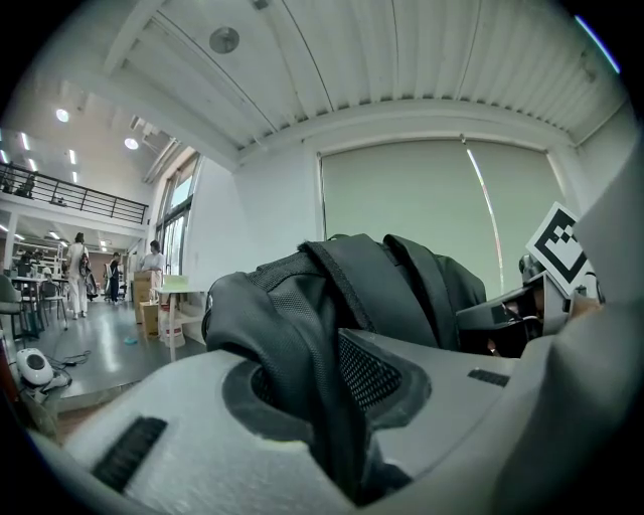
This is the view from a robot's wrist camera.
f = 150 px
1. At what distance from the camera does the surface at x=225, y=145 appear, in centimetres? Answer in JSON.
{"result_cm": 148}
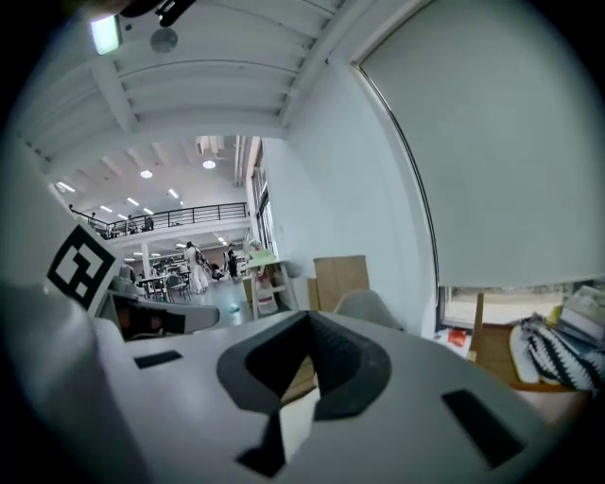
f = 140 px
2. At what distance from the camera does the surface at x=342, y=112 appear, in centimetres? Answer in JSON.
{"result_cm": 80}
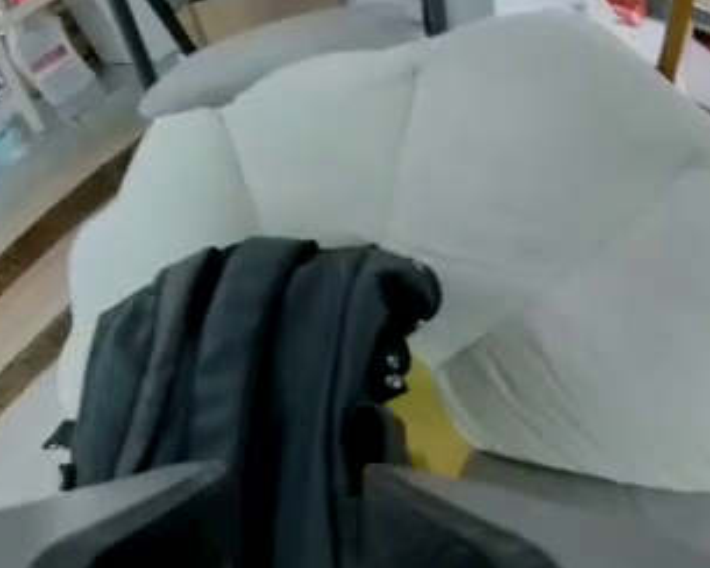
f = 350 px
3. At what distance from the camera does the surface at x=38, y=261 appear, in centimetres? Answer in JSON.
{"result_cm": 84}
